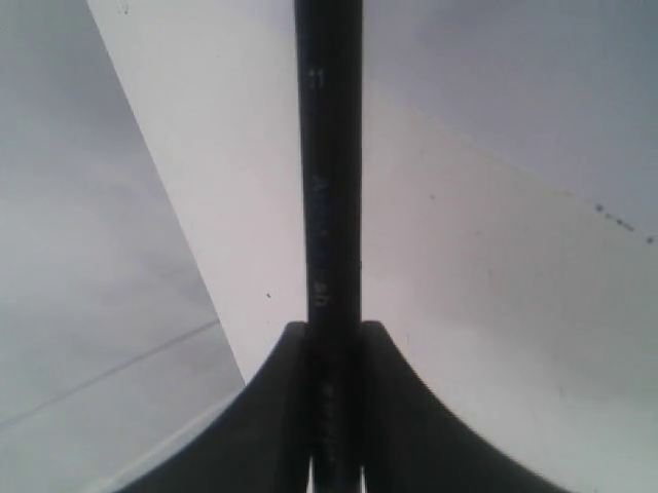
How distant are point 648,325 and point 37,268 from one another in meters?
0.293

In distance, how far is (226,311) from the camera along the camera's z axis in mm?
266

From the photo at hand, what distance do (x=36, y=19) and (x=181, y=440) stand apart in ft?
0.850

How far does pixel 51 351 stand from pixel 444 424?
272 millimetres

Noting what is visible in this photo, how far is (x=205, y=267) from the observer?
269 millimetres

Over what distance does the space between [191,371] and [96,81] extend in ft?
0.603

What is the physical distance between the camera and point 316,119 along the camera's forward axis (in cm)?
8.7

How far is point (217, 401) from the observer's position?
31.5cm

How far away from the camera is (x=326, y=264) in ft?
0.310

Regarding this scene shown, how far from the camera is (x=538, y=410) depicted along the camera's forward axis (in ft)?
0.407

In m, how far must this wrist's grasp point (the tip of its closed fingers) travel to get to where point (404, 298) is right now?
0.037

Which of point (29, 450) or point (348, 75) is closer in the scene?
point (348, 75)

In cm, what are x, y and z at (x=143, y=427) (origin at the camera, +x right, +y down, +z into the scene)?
(-10.6, 11.8, 29.5)

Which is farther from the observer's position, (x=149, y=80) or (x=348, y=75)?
(x=149, y=80)

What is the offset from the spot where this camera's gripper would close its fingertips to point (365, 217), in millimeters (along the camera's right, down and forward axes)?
(10, -34, 30)

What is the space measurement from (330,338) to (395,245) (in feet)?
0.171

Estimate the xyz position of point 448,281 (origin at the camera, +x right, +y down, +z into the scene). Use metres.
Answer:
(0.032, 0.015, 0.133)

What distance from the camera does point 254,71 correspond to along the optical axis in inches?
6.73

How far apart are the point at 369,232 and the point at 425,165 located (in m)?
0.032

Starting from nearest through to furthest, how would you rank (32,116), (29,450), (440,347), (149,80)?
1. (440,347)
2. (149,80)
3. (29,450)
4. (32,116)

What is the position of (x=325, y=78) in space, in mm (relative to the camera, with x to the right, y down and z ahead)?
(0, -24, 85)

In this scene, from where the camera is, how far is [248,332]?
0.250 meters

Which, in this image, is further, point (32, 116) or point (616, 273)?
point (32, 116)

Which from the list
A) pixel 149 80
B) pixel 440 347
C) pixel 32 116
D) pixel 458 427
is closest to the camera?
pixel 458 427

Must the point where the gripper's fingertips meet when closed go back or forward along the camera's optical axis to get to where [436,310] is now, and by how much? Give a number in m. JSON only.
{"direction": "forward", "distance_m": 0.020}

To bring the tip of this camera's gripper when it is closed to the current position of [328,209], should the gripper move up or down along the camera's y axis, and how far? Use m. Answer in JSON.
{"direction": "up", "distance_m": 0.035}

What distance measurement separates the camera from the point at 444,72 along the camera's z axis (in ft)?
0.372
